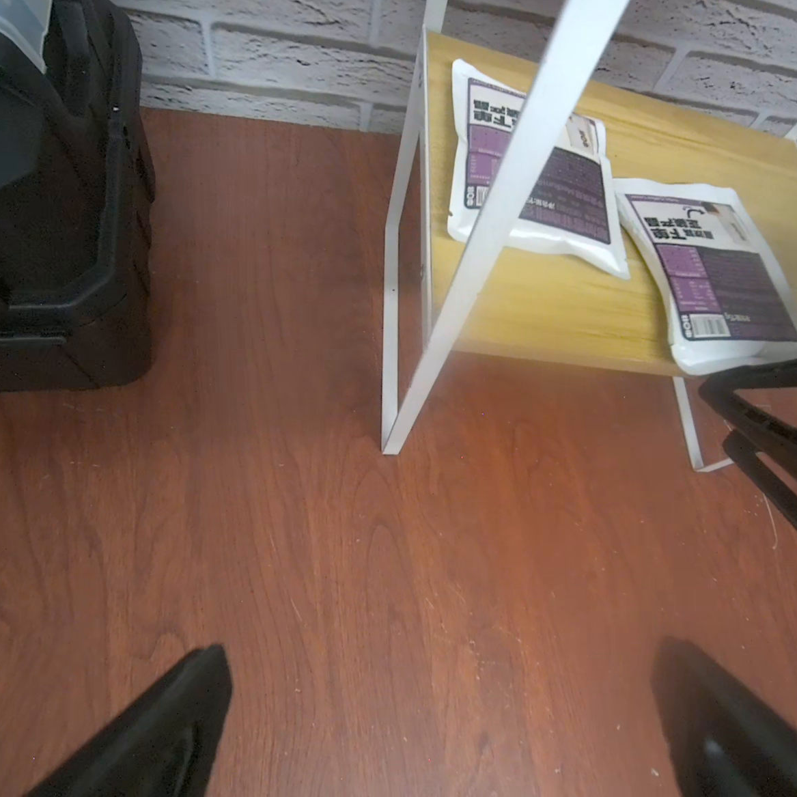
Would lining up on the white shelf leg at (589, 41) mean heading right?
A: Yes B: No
A
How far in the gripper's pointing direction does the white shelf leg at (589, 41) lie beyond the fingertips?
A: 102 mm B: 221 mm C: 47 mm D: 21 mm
C
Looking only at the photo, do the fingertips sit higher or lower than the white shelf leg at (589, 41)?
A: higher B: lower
B
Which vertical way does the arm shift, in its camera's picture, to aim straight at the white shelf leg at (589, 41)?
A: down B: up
B
